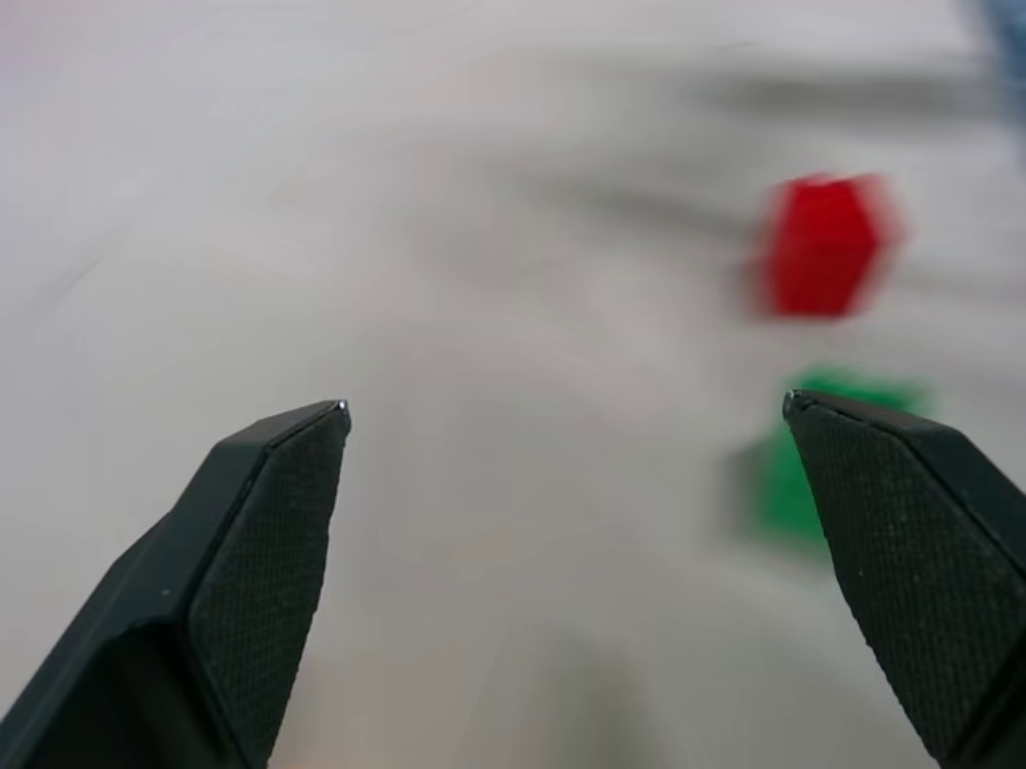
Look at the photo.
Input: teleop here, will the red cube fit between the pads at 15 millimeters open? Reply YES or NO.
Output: NO.
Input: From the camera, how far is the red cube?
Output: The depth is 201 millimeters.
